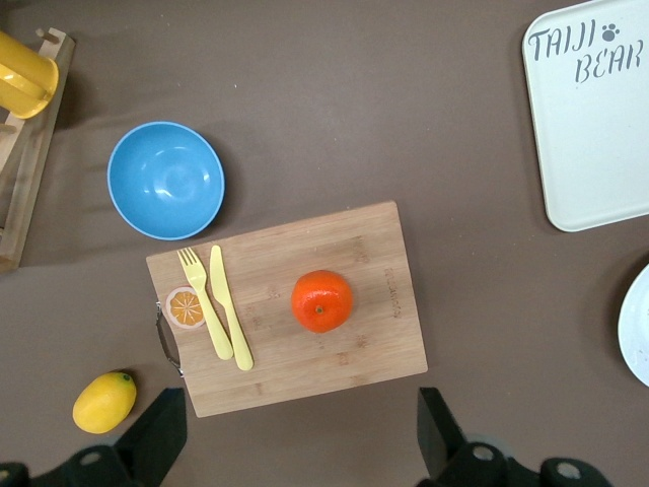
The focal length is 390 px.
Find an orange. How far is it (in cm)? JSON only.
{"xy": [320, 298], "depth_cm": 45.5}
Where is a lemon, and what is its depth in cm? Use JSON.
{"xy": [104, 403], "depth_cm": 50.6}
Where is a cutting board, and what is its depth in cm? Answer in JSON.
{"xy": [377, 347], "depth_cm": 52.6}
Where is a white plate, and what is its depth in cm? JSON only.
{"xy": [634, 315], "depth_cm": 51.1}
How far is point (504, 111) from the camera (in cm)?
48.4
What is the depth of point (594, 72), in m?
0.472
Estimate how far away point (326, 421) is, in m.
0.560
